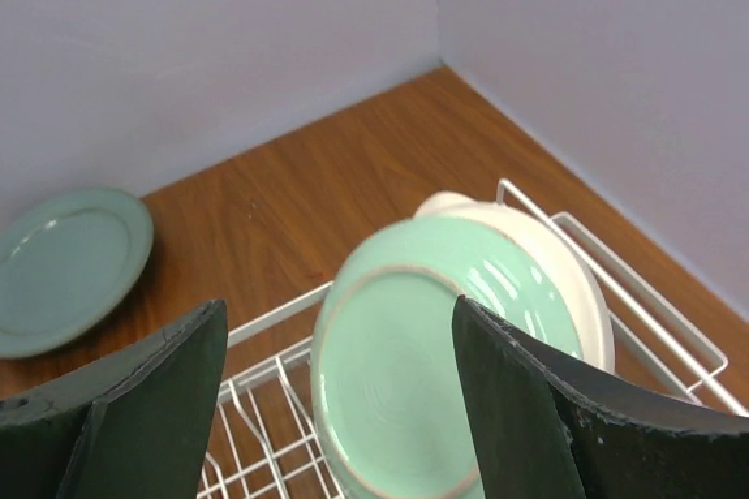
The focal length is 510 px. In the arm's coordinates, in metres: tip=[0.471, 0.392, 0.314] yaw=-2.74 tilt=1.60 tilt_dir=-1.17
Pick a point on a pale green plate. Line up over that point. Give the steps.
Pale green plate: pixel (394, 435)
Spot straight below the gripper: (393, 492)
Gap right in the picture ~ 0.004 m
Gap up in the picture ~ 0.027 m
Picture right, in the arm's axes = (cos(yaw), sin(yaw)) = (cos(-2.74), sin(-2.74)) = (-0.920, -0.391)
Picture up, in the arm's axes = (-sin(yaw), cos(yaw)) = (0.391, -0.920)
Move = gap right * picture right + gap up * picture up = 0.004 * (-0.920, -0.391) + 0.027 * (0.391, -0.920) = (0.007, -0.026) m
New position = tip + move = (0.471, 0.392) + (0.007, -0.026) = (0.478, 0.366) m
Length of the move = sqrt(0.007**2 + (-0.026)**2) = 0.027 m
Already lined up (within 0.02 m)? 0.027 >= 0.02, so no
